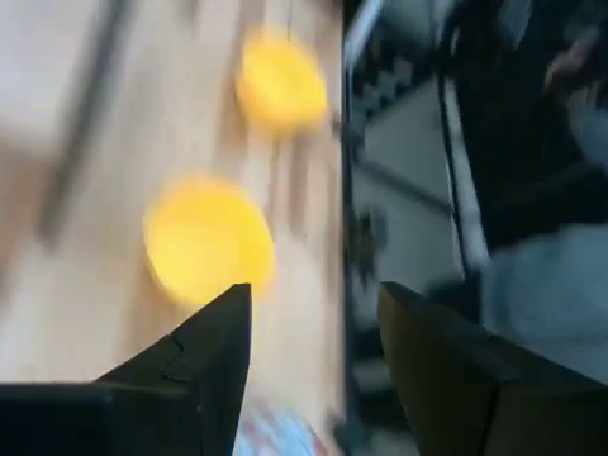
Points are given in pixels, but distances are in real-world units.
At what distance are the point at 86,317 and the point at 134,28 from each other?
0.31m

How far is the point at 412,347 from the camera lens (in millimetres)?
87

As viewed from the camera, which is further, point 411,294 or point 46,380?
point 46,380

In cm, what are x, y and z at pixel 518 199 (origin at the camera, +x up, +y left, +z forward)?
(15.0, -112.8, 221.9)

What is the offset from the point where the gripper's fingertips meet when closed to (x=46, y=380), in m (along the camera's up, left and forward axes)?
(-0.089, 0.189, 0.171)

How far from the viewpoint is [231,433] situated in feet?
0.27

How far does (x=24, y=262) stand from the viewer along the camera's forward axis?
0.977ft

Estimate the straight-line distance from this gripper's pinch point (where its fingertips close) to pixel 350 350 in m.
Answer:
0.37

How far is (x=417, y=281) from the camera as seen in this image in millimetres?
1863

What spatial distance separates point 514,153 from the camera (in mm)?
2314

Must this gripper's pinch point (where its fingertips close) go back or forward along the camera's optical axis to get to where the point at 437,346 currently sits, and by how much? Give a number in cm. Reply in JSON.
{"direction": "back", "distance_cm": 3.4}

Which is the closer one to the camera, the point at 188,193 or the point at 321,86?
the point at 188,193

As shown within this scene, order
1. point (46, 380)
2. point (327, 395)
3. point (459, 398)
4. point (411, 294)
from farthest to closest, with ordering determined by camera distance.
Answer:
point (327, 395)
point (46, 380)
point (411, 294)
point (459, 398)

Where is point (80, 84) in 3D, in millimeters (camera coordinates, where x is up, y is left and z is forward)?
(135, 210, 372)

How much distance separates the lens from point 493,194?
2.34 m

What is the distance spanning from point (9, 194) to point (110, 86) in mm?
146

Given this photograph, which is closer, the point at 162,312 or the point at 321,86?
the point at 162,312

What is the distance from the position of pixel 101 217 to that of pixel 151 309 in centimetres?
9.0

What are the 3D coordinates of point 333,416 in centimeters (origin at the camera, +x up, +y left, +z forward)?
(-19.3, -3.0, 41.9)

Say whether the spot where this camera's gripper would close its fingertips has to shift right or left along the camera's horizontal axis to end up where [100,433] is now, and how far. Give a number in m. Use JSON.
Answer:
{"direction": "left", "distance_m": 0.022}

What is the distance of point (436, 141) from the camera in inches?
94.56

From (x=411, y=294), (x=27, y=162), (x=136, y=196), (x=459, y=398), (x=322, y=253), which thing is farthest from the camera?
(x=322, y=253)

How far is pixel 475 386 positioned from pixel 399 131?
89.22 inches

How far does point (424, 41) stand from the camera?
779 millimetres

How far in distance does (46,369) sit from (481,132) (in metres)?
2.65

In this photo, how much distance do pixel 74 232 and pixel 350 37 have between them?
1.705ft

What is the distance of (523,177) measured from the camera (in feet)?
7.34
